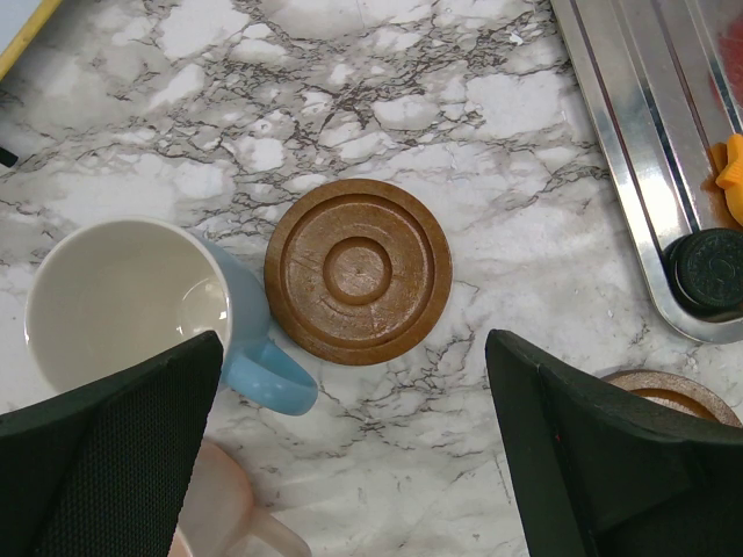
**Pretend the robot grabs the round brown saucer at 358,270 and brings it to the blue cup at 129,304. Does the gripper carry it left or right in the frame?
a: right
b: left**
b: left

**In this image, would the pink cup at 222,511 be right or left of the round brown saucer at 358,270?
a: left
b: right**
a: left

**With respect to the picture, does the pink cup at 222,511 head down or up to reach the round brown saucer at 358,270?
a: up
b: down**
a: up

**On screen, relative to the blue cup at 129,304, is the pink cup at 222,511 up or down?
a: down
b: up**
a: down

